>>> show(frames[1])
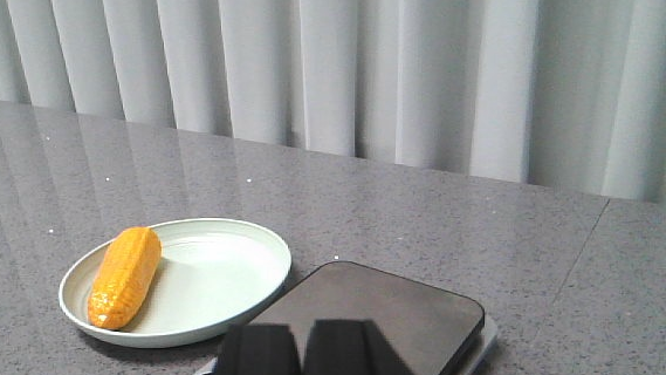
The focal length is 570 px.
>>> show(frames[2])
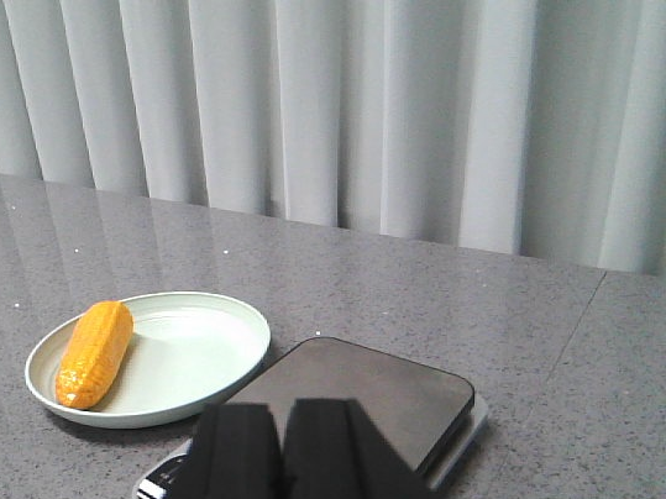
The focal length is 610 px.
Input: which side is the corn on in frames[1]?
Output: left
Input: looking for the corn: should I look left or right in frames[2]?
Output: left
